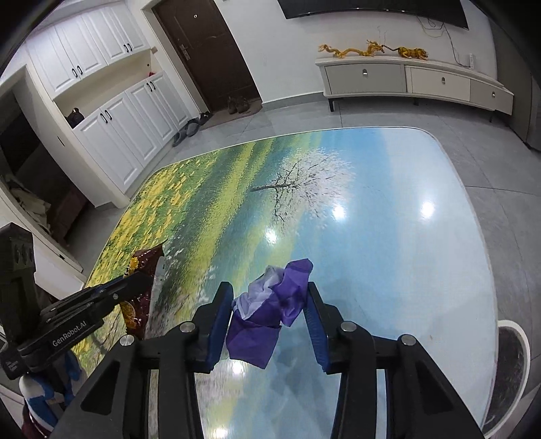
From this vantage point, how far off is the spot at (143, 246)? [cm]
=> 29.1 cm
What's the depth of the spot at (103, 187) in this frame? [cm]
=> 147.4 cm
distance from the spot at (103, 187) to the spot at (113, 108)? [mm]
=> 787 mm
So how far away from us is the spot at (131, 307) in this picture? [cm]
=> 15.9 cm
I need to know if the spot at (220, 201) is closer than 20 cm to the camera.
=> No
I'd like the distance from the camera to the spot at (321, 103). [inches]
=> 58.8 in
